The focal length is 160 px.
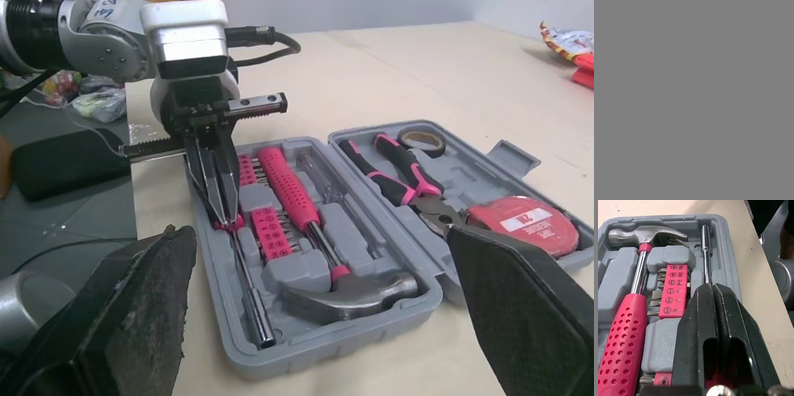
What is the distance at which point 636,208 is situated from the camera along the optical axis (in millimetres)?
222

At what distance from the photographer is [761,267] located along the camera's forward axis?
5.37 inches

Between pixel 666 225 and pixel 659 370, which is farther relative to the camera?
pixel 666 225

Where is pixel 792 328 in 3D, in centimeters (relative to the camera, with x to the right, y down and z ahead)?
(6.6, 2.0, 10.5)

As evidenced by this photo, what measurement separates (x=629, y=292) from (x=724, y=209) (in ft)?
0.543

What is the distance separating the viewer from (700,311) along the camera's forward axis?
0.218 ft

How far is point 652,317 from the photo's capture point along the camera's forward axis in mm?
111

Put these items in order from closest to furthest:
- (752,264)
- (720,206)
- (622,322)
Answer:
(622,322)
(752,264)
(720,206)

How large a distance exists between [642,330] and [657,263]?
53 mm

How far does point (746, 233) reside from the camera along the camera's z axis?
0.170 meters

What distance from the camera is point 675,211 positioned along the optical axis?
0.210 meters

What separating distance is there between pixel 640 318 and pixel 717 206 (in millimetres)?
185

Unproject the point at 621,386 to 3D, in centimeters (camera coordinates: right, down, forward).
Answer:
(-3.7, 4.4, 8.0)

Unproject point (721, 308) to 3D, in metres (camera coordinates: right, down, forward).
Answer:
(0.011, 0.004, 0.069)

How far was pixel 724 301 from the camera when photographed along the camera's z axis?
70mm

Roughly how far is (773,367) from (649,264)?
0.108 meters

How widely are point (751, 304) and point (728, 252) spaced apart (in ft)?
0.152

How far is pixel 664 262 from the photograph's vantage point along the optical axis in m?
0.124

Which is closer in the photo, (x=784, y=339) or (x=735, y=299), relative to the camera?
(x=735, y=299)

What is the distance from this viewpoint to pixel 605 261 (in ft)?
0.460

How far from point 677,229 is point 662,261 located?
49 millimetres

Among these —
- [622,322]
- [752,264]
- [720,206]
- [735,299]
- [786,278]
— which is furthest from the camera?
[786,278]

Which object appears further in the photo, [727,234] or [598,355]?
[727,234]
